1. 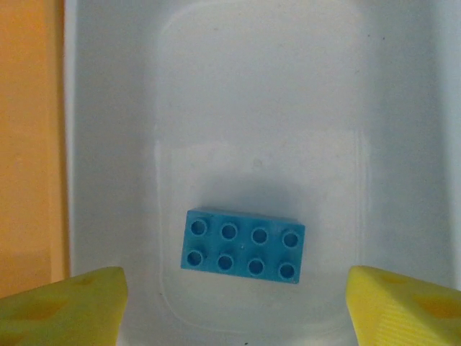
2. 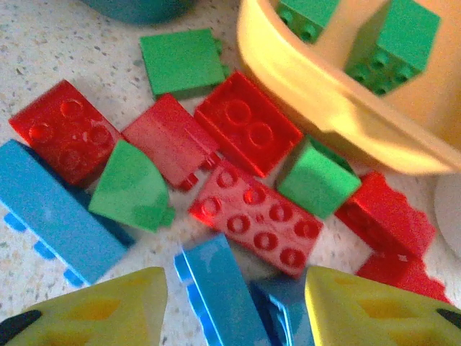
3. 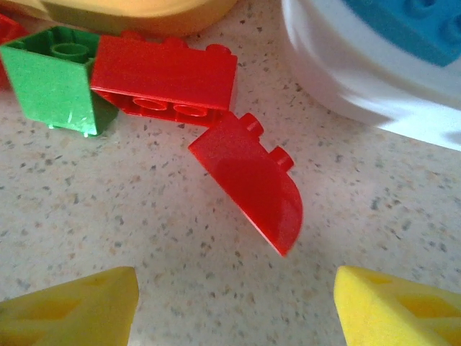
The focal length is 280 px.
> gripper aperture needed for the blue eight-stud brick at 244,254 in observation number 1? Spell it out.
thirty-four millimetres
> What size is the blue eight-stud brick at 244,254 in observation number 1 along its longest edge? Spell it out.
sixty-three millimetres
